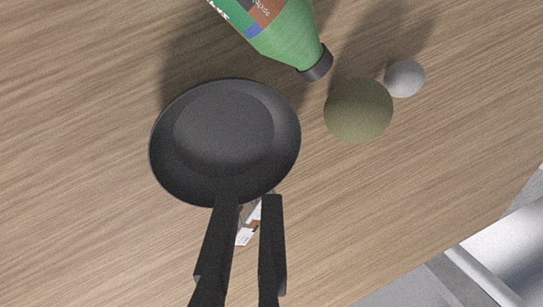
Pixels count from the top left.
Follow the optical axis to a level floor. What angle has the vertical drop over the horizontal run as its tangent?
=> 49 degrees
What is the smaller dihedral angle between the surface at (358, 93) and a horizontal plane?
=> 65 degrees
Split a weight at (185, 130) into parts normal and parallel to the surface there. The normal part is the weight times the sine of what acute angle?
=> 90 degrees
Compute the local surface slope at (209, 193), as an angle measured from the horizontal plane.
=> 59 degrees
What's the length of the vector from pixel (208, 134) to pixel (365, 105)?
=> 6 inches
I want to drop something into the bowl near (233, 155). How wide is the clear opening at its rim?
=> 5 inches
